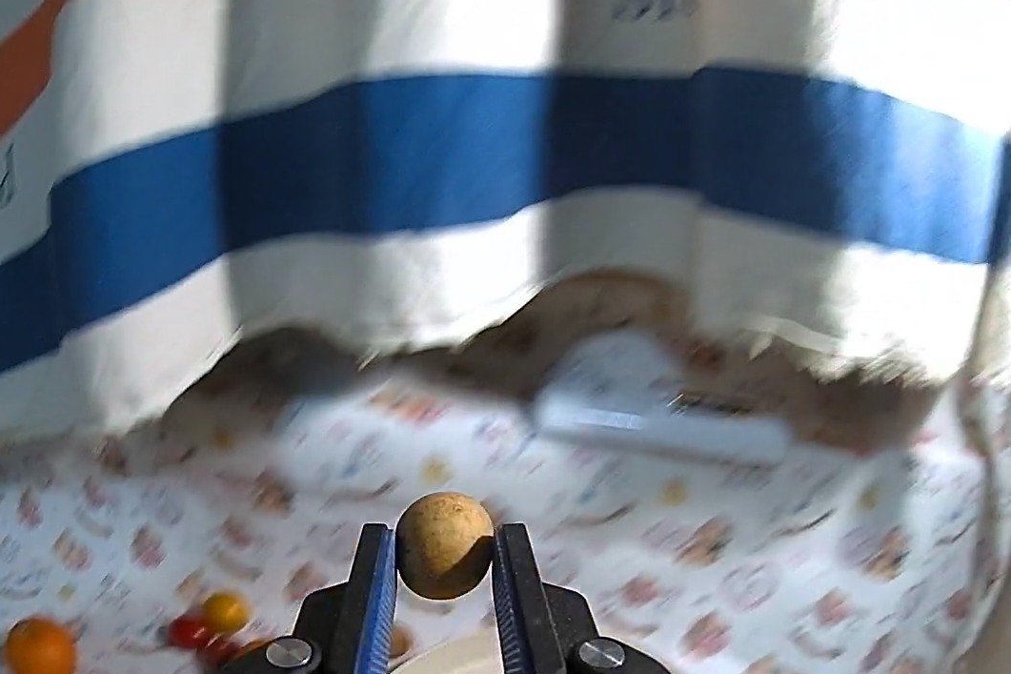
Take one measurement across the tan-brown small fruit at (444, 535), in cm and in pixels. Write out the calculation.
Physical size ≈ 2.3 cm
Edges: (444, 492), (444, 599)
Size in pixels = 599 - 492 = 107 px
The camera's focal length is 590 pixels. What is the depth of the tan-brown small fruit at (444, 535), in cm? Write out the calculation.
Distance from the camera = focal length · physical size / size in pixels = 590 · 2.3 / 107 = 12.7 cm
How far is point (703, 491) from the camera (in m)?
0.30
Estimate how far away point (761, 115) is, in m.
0.19
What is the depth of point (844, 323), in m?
0.20
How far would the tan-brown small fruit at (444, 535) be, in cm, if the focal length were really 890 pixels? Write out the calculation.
Distance from the camera = focal length · physical size / size in pixels = 890 · 2.3 / 107 = 19.1 cm
